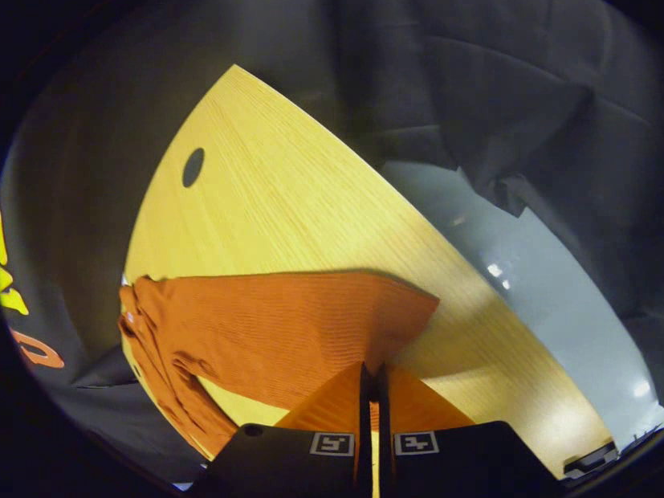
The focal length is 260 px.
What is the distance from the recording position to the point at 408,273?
0.467ft

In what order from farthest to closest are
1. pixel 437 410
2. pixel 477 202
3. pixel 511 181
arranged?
1. pixel 477 202
2. pixel 511 181
3. pixel 437 410

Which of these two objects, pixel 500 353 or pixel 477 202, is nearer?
pixel 500 353

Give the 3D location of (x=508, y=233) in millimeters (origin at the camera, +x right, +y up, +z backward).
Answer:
(470, 48, -574)

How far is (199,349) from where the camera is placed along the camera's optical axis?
243 millimetres

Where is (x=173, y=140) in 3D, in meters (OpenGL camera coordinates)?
(-0.295, 0.212, -0.358)

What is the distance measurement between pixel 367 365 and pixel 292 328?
0.063 metres

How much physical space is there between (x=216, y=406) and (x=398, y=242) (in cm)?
32.6

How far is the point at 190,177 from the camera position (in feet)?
0.956

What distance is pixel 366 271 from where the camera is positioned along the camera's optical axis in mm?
156

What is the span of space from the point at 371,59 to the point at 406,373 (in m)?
0.544

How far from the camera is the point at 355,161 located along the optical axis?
16.5cm

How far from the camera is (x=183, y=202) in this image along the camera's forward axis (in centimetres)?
29.5

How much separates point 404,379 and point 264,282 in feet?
0.426

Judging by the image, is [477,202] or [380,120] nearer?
[380,120]

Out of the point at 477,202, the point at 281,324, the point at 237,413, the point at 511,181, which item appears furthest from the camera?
the point at 477,202

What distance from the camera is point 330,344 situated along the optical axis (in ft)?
0.520

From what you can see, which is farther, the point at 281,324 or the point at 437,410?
the point at 281,324

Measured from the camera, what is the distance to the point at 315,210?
7.05 inches

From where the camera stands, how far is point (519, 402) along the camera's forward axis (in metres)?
0.098

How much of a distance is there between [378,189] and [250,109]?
20.1cm

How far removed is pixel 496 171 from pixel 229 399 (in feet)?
2.265

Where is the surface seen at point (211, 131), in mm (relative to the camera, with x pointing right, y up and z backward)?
(-166, 171, -280)
